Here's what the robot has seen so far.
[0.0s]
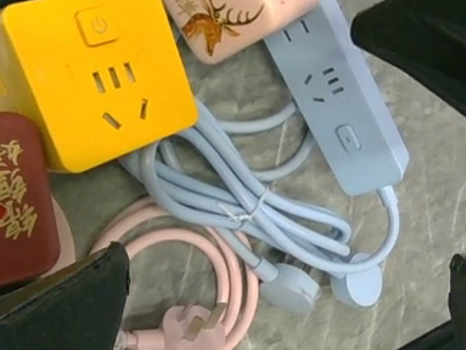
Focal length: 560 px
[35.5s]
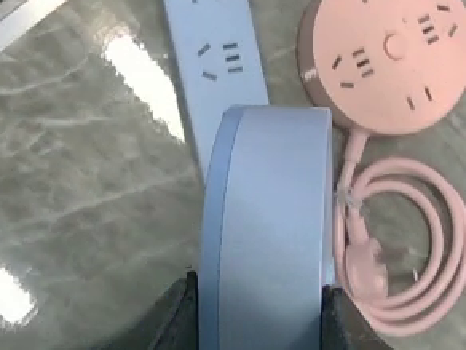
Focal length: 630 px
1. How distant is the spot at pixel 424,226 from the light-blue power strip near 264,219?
About 11.3 inches
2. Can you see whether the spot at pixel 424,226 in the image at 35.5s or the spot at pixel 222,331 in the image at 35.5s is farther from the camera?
The spot at pixel 424,226 in the image at 35.5s
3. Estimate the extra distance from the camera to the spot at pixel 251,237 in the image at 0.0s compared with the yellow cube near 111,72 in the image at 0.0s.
About 5.9 inches
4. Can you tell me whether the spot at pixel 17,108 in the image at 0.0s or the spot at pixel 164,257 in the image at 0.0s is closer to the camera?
The spot at pixel 17,108 in the image at 0.0s
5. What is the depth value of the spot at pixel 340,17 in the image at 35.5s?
About 13.8 inches
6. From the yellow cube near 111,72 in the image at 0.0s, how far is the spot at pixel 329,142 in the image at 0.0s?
About 6.8 inches
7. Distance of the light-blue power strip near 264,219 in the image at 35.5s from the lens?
About 5.3 inches
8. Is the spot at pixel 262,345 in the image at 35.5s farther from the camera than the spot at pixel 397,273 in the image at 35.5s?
No
